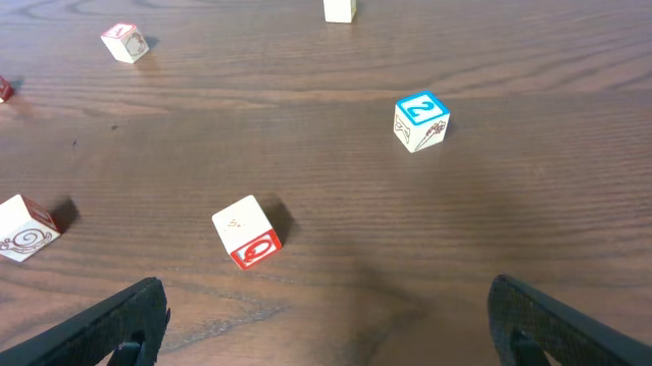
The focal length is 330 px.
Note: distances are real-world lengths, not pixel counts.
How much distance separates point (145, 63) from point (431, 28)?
0.322 metres

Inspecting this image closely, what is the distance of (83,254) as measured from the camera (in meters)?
0.237

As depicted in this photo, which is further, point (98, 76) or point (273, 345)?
point (98, 76)

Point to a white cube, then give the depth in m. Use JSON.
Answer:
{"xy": [247, 232], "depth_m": 0.204}

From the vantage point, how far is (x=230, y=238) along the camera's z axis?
0.202m

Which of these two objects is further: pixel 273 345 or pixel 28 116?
pixel 28 116

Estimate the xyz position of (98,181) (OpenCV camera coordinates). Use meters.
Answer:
(-0.192, -0.001, 0.276)

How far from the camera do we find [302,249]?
22.2 centimetres

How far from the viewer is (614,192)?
223 mm

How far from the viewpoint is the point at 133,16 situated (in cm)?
44.3

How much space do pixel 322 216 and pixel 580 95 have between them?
0.788ft

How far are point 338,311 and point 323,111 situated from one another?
172 millimetres

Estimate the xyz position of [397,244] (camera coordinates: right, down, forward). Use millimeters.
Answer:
(47, 40, 217)

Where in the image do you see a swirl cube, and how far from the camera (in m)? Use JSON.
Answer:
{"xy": [23, 228], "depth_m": 0.223}

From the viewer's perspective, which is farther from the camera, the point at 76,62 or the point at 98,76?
the point at 76,62

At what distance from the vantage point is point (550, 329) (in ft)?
0.221

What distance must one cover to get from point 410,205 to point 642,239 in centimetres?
13.9

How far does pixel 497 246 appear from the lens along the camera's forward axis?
0.210 metres

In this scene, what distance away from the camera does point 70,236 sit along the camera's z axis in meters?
0.247
